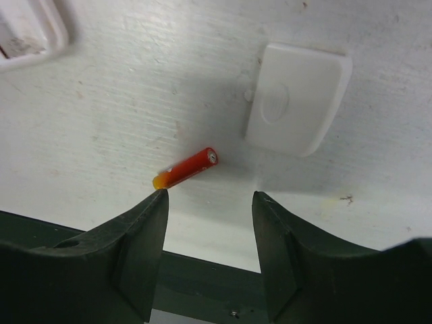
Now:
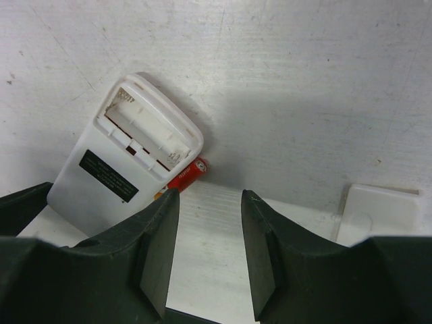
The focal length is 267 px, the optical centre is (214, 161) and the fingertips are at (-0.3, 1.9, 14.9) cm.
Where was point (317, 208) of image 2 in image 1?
[227, 80]
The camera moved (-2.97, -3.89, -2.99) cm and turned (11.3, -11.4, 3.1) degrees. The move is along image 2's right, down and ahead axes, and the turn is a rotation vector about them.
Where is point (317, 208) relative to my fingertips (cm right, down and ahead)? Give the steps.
Same point in image 1: (227, 80)
Lens distortion: small
Corrected for the turn = (227, 80) rotated by (-11.3, 11.4, -3.1) degrees = (277, 132)
Shift in y = 132 - 208 = -76 px
Pixels from centre = 132 - 161 = -29 px
Depth = (focal length * move down - pixels from centre * move ahead) / shift = (267 * (-3.89) - (-29) * (-2.99)) / (-76) = (-1038.63 - 86.71) / (-76) = -1125.34 / (-76) = 14.8 cm
Right of the camera = (x - centre x) * depth / focal length = (317 - 214) * 14.8 / 267 = 5.7 cm
Down from the camera = (y - centre y) * depth / focal length = (208 - 161) * 14.8 / 267 = 2.6 cm
From the fingertips = (right, down, depth) - fingertips = (5.7, 2.6, 14.8) - (-0.3, 1.9, 14.9) = (6.0, 0.7, -0.1) cm
Between the fingers? no
